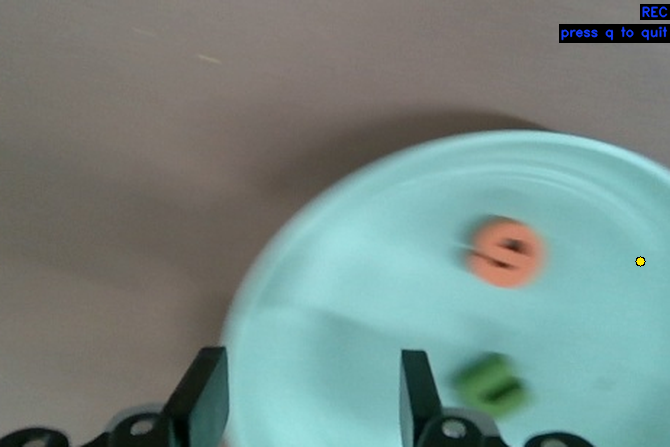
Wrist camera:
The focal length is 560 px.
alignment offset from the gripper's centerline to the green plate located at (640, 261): Right: 4.7 in; up: 0.8 in
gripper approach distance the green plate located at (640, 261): 2.0 in
